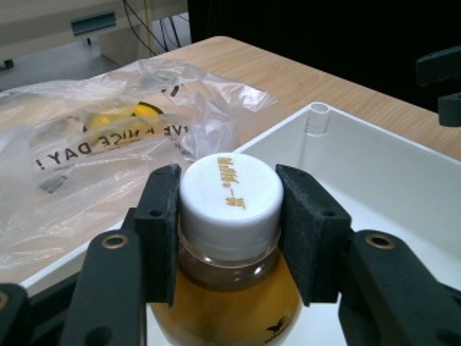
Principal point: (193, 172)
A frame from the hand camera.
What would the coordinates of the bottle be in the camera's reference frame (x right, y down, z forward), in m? (0.012, 0.034, 0.081)
